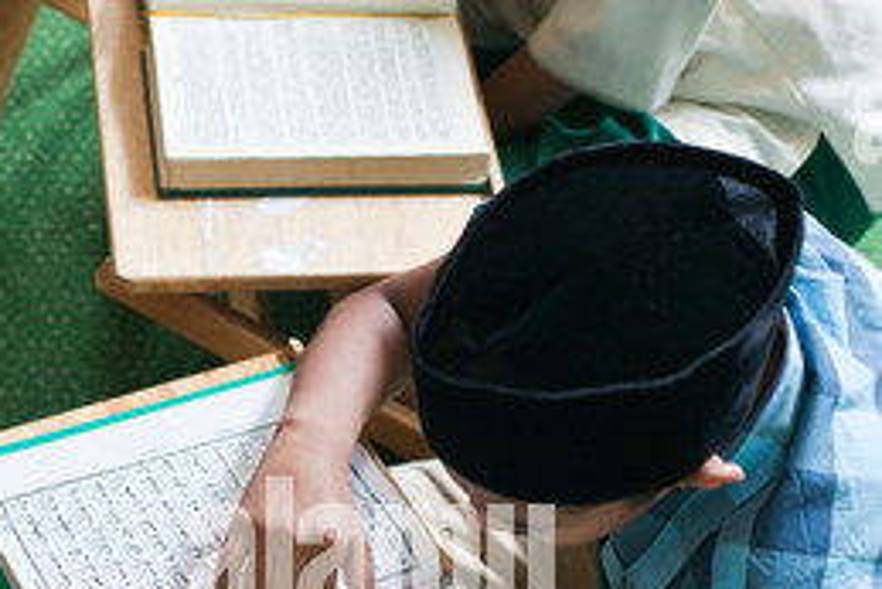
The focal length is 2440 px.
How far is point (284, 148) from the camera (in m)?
1.46
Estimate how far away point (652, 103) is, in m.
1.61
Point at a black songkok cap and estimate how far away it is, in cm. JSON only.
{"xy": [607, 321], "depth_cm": 110.3}
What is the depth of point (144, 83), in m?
1.51
